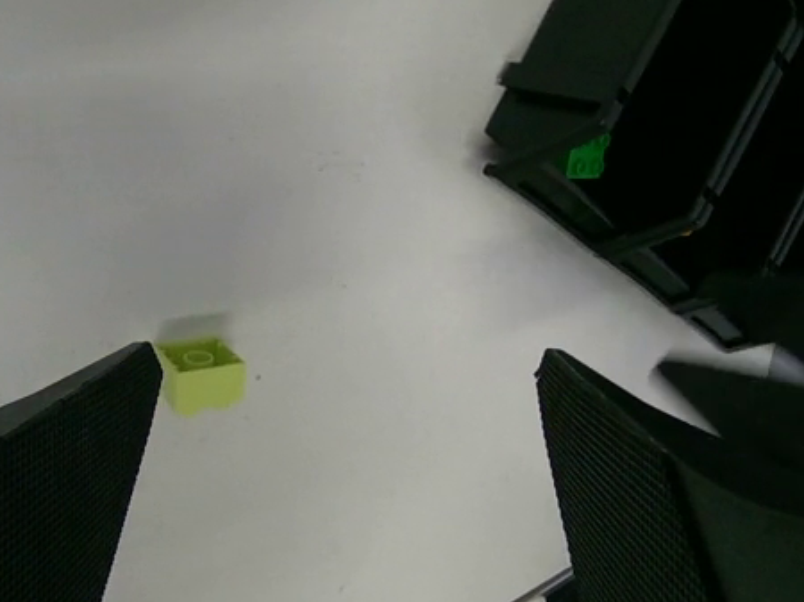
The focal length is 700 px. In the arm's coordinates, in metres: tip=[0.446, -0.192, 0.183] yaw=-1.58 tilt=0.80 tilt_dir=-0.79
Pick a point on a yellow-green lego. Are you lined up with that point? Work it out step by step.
Yellow-green lego: pixel (206, 376)
Going straight down, the gripper lands at: (110, 196)
Error right in the image ≈ 0.025 m
Error up in the image ≈ -0.078 m
Image right, in the arm's axes = (cos(yaw), sin(yaw)) = (cos(-1.58), sin(-1.58)) = (-0.009, -1.000)
Image up, in the arm's axes = (-sin(yaw), cos(yaw)) = (1.000, -0.009)
Move = error right · image right + error up · image up = 0.025 · (-0.009, -1.000) + (-0.078) · (1.000, -0.009) = (-0.078, -0.024) m
New position = tip + move = (0.446, -0.192) + (-0.078, -0.024) = (0.368, -0.216) m
Distance to move = √((-0.078)² + (-0.024)²) = 0.082 m
Lined up (within 0.02 m)? 0.082 ≥ 0.02, so no
